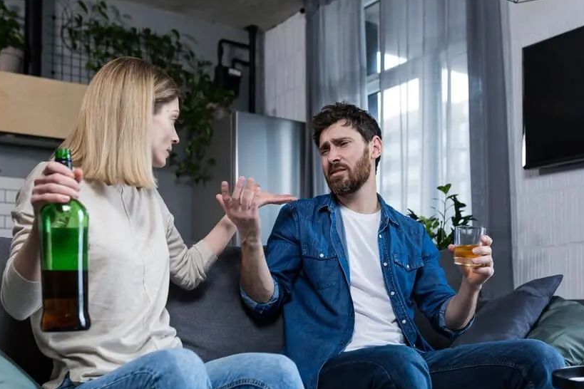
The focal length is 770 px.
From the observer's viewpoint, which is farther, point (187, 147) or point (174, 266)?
point (187, 147)

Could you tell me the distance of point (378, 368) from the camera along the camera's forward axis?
5.82 feet

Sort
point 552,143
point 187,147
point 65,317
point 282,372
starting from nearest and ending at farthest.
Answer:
1. point 65,317
2. point 282,372
3. point 552,143
4. point 187,147

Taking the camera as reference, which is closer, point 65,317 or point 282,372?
point 65,317

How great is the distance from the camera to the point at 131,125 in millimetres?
1672

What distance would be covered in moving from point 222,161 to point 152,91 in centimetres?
330

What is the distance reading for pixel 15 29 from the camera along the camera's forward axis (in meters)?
4.67

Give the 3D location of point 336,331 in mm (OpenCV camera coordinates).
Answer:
(116, 361, 2030)

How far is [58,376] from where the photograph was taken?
1.58 meters

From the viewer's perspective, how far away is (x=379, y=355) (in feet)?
5.93

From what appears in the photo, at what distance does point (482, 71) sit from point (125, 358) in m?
2.73

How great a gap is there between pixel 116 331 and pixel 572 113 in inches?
99.5

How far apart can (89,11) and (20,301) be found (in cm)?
408

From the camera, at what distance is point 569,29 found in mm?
3479

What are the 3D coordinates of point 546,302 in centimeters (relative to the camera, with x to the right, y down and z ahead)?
(76, 32, 231)

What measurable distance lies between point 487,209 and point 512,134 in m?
0.39

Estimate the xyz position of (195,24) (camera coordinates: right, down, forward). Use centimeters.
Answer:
(-71, -125, 563)

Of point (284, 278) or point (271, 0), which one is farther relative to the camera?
point (271, 0)

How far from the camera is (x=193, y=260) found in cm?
198

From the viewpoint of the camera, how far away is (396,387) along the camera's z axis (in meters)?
1.71

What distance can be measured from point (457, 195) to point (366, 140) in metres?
1.51

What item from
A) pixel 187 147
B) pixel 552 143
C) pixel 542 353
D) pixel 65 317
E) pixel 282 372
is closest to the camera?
pixel 65 317

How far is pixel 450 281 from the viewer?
8.15 feet
